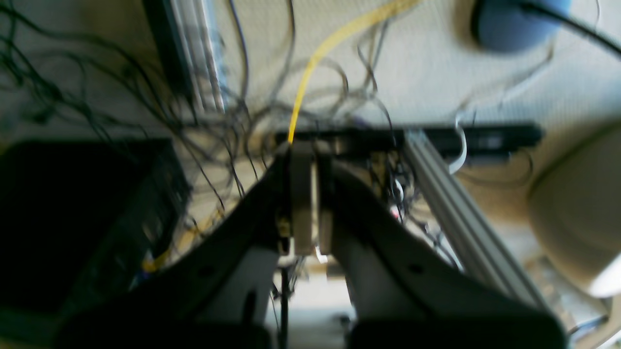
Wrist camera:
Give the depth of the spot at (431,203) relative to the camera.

0.553 m

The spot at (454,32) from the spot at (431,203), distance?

0.377 m

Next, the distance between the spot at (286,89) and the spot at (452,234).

0.465 m

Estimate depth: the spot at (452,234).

0.474 m

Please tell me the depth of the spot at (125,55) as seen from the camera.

0.552 m

